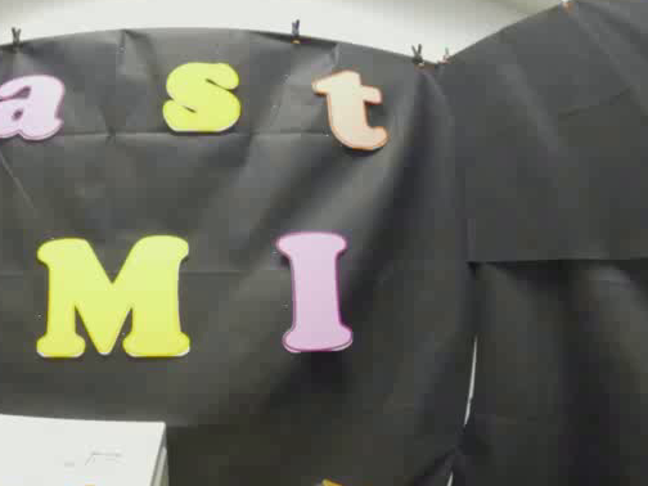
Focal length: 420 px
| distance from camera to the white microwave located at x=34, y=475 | 34.9 cm |
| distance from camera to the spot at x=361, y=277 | 99.5 cm |
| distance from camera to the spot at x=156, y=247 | 88.2 cm |
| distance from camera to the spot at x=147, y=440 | 53.0 cm |
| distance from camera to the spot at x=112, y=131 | 89.6 cm |
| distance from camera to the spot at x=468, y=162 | 111.2 cm |
